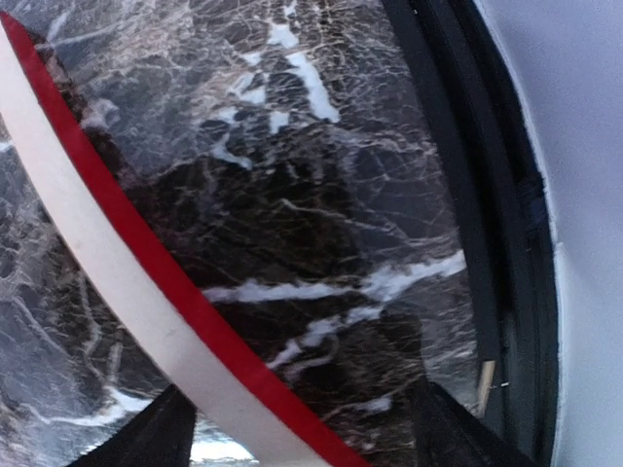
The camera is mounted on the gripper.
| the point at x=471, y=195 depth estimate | 3.8 in |
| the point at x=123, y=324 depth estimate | 3.9 in |
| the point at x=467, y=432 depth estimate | 2.4 in |
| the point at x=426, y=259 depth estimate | 3.7 in |
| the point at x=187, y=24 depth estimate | 3.7 in |
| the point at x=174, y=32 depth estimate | 3.7 in |
